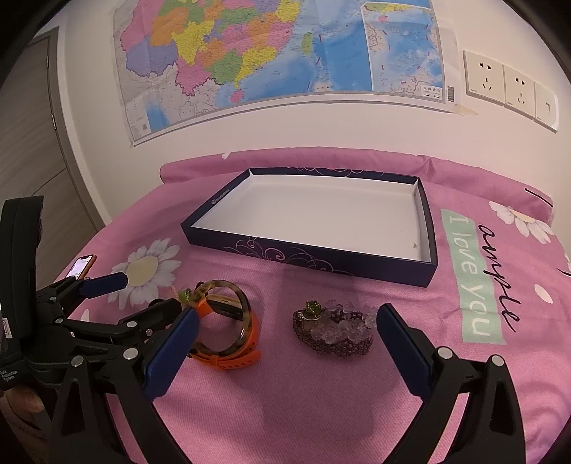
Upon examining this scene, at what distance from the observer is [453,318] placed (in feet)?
0.460

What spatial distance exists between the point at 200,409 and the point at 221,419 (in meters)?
0.019

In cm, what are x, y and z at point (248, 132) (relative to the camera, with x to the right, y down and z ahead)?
(-8.4, -25.3, 43.4)

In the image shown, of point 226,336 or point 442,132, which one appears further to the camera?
point 442,132

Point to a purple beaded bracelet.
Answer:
(333, 330)

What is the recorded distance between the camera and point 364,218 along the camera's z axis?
10.44 inches

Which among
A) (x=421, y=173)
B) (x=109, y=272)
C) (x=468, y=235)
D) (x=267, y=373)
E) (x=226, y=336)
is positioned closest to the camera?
(x=267, y=373)

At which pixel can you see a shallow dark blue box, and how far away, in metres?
(307, 255), 0.206 metres

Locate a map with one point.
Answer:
(278, 53)

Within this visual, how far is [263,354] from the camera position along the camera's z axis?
155 mm

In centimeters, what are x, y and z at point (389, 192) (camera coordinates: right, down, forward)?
(15.9, -8.4, 30.3)

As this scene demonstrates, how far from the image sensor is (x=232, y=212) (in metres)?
0.325

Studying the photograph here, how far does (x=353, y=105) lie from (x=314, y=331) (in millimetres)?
371

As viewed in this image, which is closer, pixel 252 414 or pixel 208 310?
pixel 252 414

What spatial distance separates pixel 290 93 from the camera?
34.5cm

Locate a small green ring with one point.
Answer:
(314, 310)

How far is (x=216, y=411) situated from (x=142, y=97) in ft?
2.565

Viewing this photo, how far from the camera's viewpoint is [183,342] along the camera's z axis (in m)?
0.087

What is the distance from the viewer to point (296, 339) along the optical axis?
0.161 metres

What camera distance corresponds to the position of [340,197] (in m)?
0.309

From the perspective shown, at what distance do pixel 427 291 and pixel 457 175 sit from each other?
0.276m
